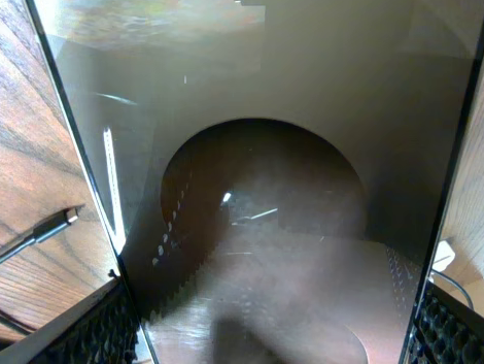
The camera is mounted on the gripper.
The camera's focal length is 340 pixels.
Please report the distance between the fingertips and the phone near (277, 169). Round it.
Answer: 4 centimeters away.
